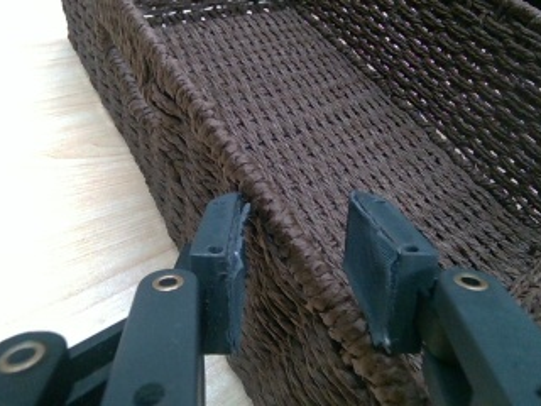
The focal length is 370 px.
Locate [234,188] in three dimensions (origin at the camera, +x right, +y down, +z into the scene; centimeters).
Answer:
(-1.1, -0.4, 11.3)

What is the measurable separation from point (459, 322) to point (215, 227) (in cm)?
5.2

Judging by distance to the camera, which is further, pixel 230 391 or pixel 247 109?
pixel 247 109

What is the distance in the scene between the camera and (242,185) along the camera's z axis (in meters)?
0.105

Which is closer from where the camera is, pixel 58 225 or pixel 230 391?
pixel 230 391

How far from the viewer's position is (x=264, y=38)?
0.352 metres

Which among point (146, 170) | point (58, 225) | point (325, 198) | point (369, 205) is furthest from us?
point (325, 198)

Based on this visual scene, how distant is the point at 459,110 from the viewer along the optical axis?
302mm

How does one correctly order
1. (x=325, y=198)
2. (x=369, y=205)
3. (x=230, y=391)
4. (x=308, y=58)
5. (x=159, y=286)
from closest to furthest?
(x=159, y=286) → (x=369, y=205) → (x=230, y=391) → (x=325, y=198) → (x=308, y=58)

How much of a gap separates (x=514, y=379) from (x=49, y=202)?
23.8cm

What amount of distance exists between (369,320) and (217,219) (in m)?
0.042

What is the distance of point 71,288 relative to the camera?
189 mm

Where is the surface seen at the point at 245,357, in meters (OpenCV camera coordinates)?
(-0.011, 0.069, 0.162)

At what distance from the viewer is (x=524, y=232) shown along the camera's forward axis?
10.69 inches

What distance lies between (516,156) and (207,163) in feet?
0.827

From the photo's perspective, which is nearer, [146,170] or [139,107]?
[139,107]

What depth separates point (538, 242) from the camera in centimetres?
26.8

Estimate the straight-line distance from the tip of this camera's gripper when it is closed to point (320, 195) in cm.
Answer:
14.4

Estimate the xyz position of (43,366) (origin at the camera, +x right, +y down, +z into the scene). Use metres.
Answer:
(-0.034, 0.025, 0.054)

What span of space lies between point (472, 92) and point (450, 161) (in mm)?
55

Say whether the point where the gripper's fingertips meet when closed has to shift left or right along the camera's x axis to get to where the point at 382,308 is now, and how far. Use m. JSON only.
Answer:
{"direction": "right", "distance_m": 0.019}

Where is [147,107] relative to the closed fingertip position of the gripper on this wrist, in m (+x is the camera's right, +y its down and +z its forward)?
(-0.068, -0.056, 0.070)

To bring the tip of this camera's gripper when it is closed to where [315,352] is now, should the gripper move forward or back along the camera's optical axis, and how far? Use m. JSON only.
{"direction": "back", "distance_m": 0.020}

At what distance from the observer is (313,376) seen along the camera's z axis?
98 mm

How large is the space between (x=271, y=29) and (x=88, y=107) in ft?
0.627

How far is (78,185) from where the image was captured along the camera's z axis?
23.1 centimetres

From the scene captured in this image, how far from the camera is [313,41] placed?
367 millimetres
